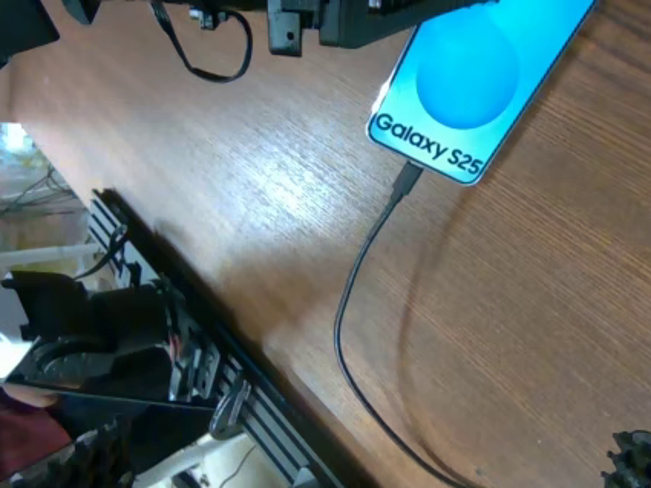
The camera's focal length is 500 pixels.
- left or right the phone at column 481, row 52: right
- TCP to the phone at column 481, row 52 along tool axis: 21.9cm
